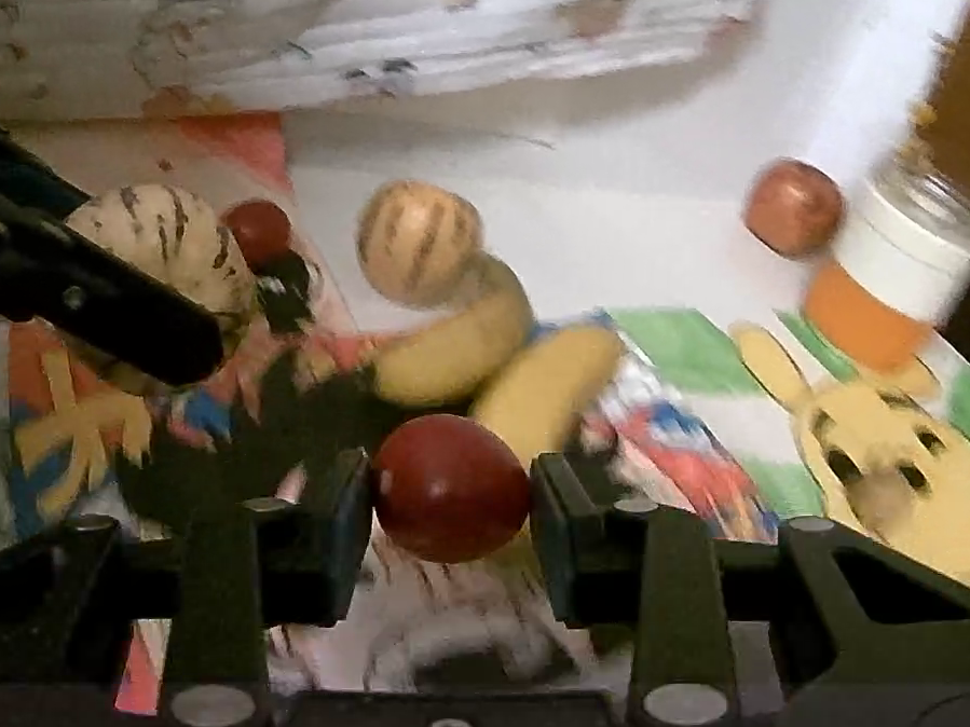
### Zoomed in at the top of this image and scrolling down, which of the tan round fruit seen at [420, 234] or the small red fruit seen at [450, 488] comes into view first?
the tan round fruit

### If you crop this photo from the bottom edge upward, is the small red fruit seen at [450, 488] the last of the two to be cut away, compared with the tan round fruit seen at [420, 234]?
no

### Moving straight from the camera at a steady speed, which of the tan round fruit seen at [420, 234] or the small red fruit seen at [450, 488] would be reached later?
the tan round fruit

